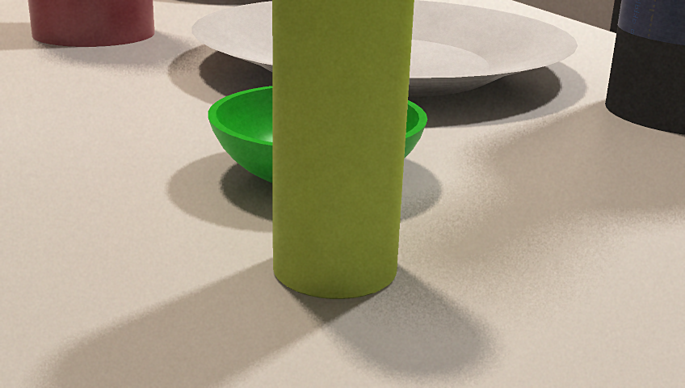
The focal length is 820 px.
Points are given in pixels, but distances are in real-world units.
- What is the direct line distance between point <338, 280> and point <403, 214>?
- 64 mm
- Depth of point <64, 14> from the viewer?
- 487 mm
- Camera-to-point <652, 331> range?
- 216 mm
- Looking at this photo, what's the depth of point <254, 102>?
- 329 mm
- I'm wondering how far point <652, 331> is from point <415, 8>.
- 373 mm
